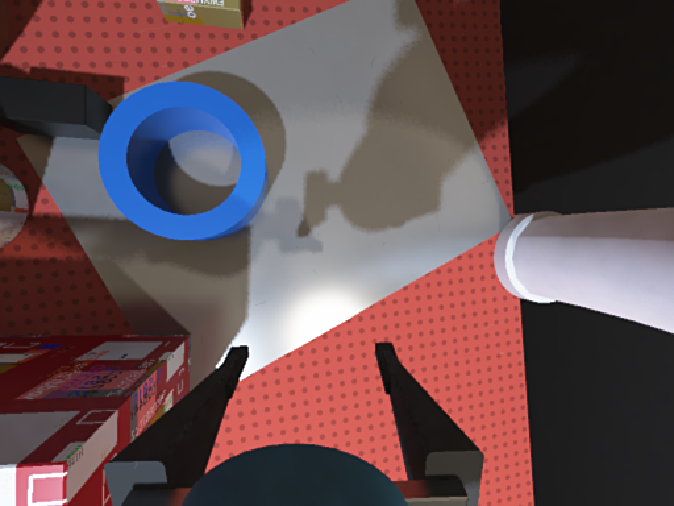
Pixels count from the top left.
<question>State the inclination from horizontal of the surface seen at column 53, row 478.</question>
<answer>approximately 0 degrees</answer>
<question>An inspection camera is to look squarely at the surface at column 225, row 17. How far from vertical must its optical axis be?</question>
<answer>approximately 90 degrees</answer>
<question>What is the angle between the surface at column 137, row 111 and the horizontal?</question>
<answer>approximately 0 degrees</answer>
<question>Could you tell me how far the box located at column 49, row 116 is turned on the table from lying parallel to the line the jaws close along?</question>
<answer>approximately 3 degrees</answer>
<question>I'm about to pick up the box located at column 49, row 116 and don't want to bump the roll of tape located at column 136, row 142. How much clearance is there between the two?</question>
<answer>approximately 0.7 inches</answer>
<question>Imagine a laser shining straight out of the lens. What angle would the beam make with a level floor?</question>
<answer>approximately 80 degrees</answer>
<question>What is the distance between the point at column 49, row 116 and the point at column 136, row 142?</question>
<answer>approximately 2.3 inches</answer>
